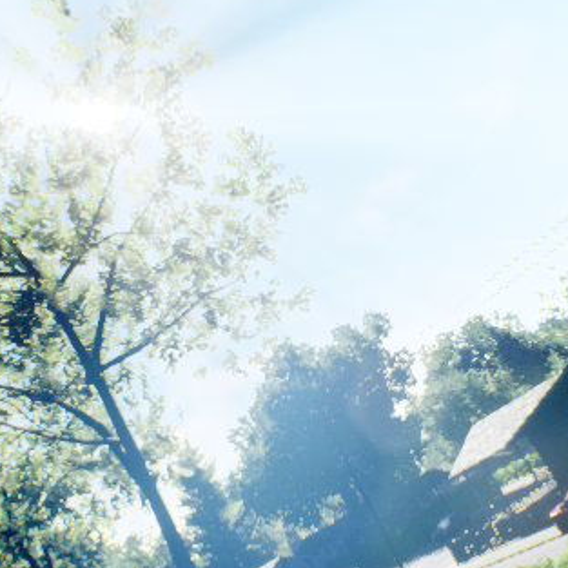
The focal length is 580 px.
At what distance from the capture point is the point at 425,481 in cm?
7128

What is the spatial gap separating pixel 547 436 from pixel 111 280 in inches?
949

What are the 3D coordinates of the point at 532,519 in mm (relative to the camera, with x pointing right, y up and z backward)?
(14053, -13376, -30500)

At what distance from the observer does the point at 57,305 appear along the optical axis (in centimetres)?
1946

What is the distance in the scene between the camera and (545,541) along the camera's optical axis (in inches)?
945

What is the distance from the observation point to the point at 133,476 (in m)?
20.6

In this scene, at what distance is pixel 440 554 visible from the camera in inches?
1597

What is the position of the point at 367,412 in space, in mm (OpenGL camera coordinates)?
(10581, -16341, -70579)

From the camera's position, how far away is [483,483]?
208 ft

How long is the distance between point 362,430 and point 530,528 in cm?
4504

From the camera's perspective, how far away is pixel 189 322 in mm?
23434

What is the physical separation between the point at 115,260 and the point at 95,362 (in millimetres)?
3421

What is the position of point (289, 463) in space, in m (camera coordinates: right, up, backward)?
(0.92, -24.62, -76.85)

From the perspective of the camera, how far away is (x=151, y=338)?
19.0 metres

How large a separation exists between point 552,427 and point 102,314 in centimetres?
2358

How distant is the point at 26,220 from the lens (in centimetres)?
1781
